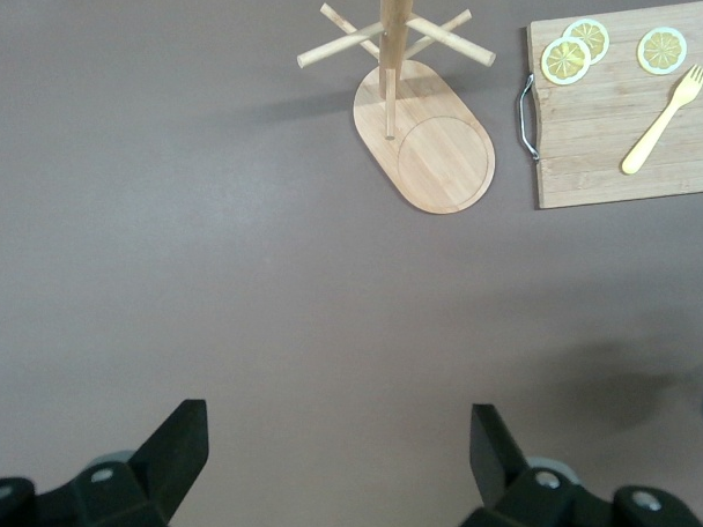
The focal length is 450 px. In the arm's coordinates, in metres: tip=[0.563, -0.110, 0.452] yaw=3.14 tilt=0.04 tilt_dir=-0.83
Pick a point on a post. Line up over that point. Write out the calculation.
Post: at (396, 5)
Where the gripper would land: (369, 284)
Offset right in the image ≈ 0.031 m
Offset up in the image ≈ 0.233 m
Image right, in the arm's axes = (cos(yaw), sin(yaw)) = (cos(3.14), sin(3.14)) = (-1.000, 0.002)
Image up, in the arm's axes = (-sin(yaw), cos(yaw)) = (-0.002, -1.000)
Move = offset right × image right + offset up × image up = 0.031 × (-1.000, 0.002) + 0.233 × (-0.002, -1.000) = (-0.031, -0.233) m
Target = tip + move = (0.563, -0.110) + (-0.031, -0.233) = (0.532, -0.343) m
Distance to move = √((-0.031)² + (-0.233)²) = 0.235 m
Lined up already (within 0.02 m)? 0.235 ≥ 0.02, so no
